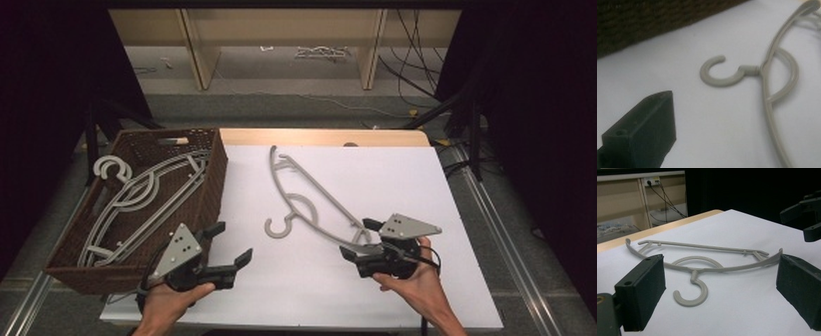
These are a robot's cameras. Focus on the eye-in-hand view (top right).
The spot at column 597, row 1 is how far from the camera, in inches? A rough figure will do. 13in.
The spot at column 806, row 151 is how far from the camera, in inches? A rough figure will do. 8in.
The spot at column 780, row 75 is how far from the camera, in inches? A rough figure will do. 11in.
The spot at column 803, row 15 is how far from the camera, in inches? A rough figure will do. 15in.
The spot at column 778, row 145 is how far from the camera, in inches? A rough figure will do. 8in.
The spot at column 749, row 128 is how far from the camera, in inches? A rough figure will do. 9in.
